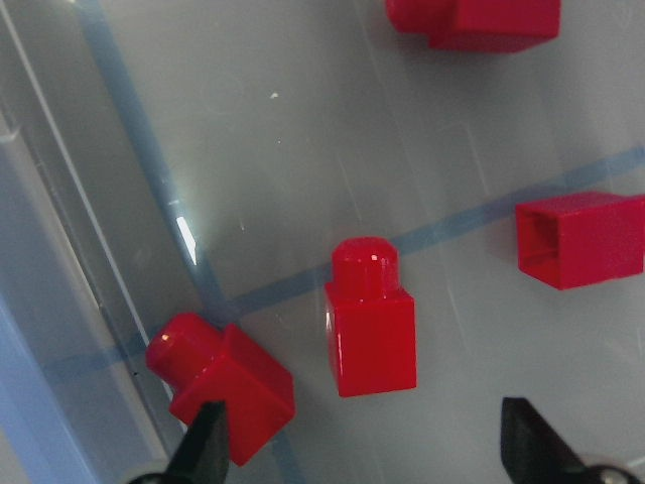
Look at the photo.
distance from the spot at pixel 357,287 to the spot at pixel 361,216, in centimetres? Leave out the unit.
3.9
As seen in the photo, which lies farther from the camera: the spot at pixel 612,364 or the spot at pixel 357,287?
spot at pixel 612,364
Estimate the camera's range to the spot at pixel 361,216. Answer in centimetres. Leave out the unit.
20.1
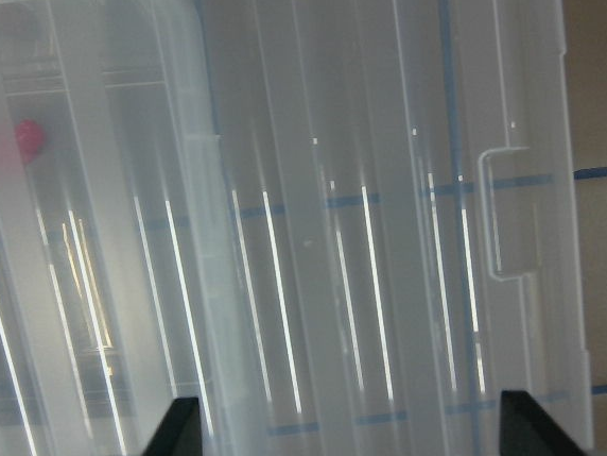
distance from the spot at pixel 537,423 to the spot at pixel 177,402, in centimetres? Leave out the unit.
9.6
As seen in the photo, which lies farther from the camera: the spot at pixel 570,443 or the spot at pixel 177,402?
spot at pixel 177,402
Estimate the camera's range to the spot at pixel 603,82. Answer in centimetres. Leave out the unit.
48.7
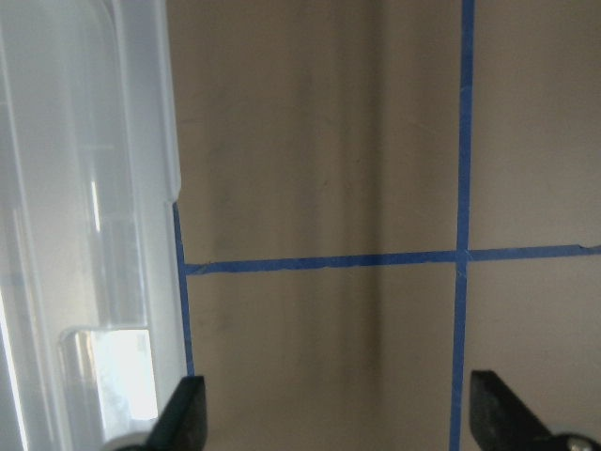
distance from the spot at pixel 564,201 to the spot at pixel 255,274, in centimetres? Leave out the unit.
26.6
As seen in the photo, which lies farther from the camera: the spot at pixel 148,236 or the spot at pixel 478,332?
spot at pixel 478,332
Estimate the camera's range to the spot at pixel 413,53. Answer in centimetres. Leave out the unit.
33.8
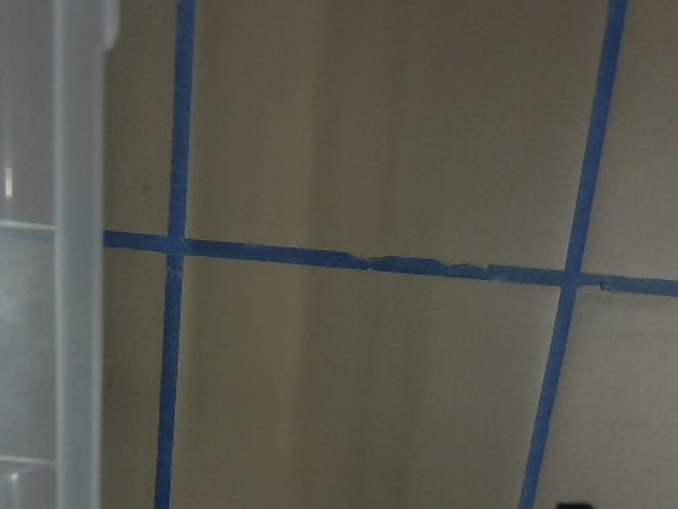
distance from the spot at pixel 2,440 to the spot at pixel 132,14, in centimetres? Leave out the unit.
27.2
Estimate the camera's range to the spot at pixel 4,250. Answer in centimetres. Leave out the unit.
38.0
